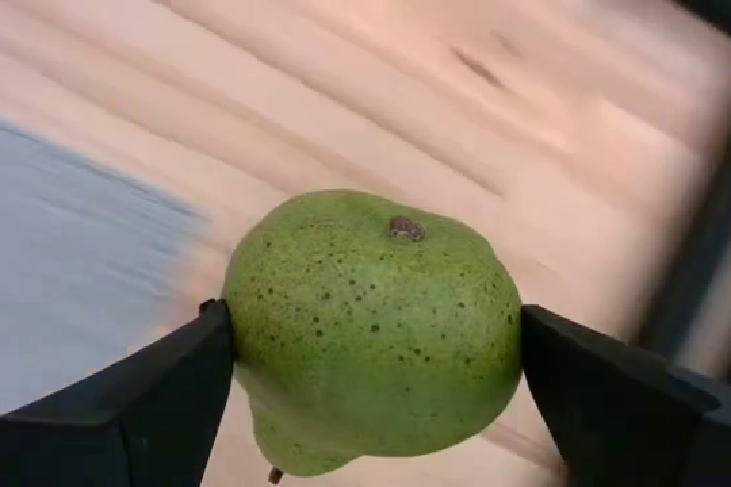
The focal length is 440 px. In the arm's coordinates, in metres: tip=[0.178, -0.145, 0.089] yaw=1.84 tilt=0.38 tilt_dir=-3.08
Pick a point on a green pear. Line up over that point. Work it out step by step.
Green pear: pixel (371, 325)
Where the gripper would land: (383, 321)
Gap right in the image: about -0.006 m
Gap up in the image: about 0.003 m
Image right, in the arm's axes = (cos(yaw), sin(yaw)) = (cos(1.84), sin(1.84)) = (-0.266, 0.964)
Image up, in the arm's axes = (-sin(yaw), cos(yaw)) = (-0.964, -0.266)
Move = gap right * image right + gap up * image up = -0.006 * (-0.266, 0.964) + 0.003 * (-0.964, -0.266) = (-0.001, -0.007) m
Goal = tip + move = (0.178, -0.145) + (-0.001, -0.007) = (0.177, -0.152) m
Distance to move = sqrt((-0.001)^2 + (-0.007)^2) = 0.007 m
Lined up already (within 0.02 m)? 0.007 < 0.02, so yes
